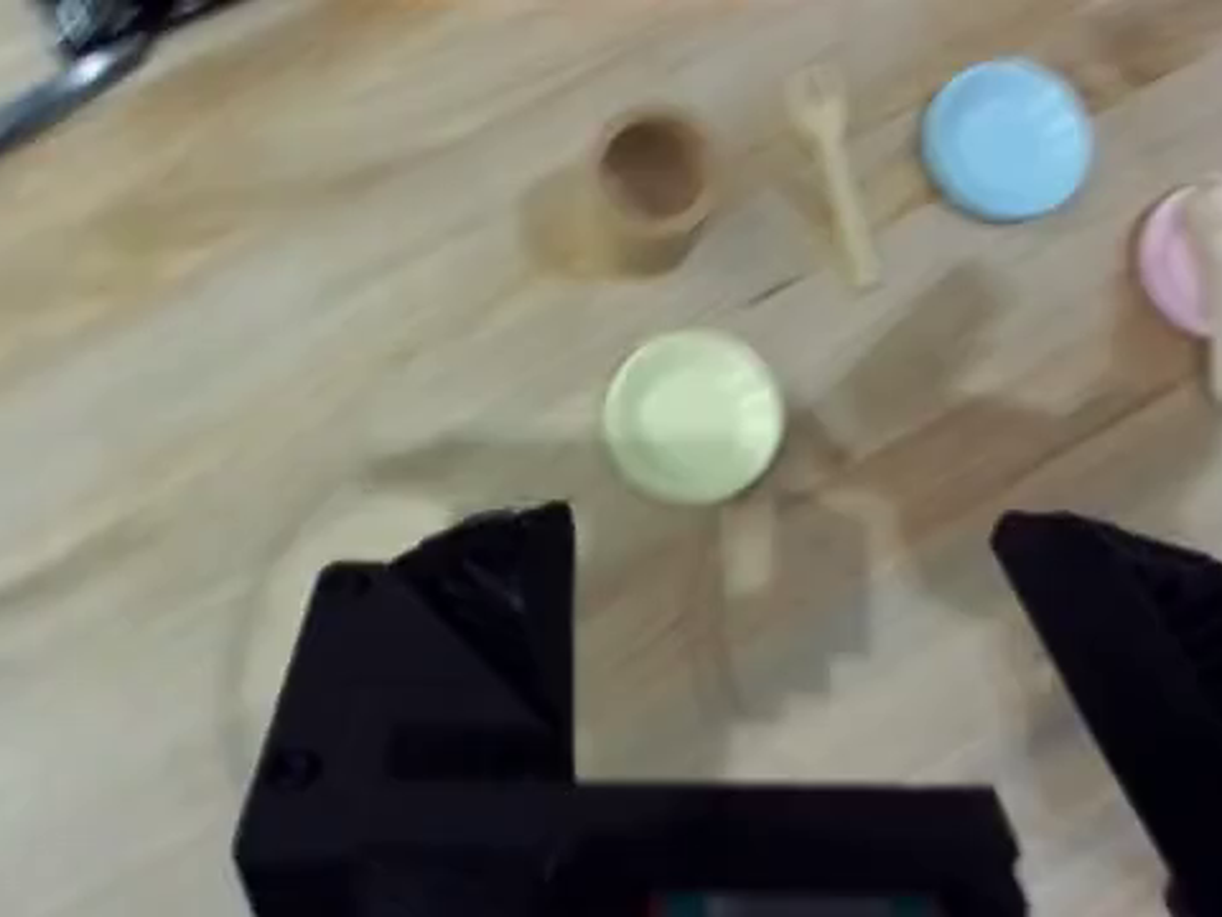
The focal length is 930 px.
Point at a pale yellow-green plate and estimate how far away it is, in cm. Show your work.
Location: (696, 403)
Endpoints: (604, 417), (782, 417)
Size in pixels = 782 - 604 = 178 px
Real size ~ 8.1 cm
Distance from the camera = focal length * real size / size in pixels = 930 * 8.1 / 178 = 42.3 cm
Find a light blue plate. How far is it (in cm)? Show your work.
Location: (1006, 115)
Endpoints: (950, 83), (1067, 200)
Size in pixels = sqrt((1067 - 950)**2 + (200 - 83)**2) = 165 px
Real size ~ 7.9 cm
Distance from the camera = focal length * real size / size in pixels = 930 * 7.9 / 165 = 44.5 cm
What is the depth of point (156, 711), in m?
0.403
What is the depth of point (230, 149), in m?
0.432
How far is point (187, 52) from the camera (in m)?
0.436
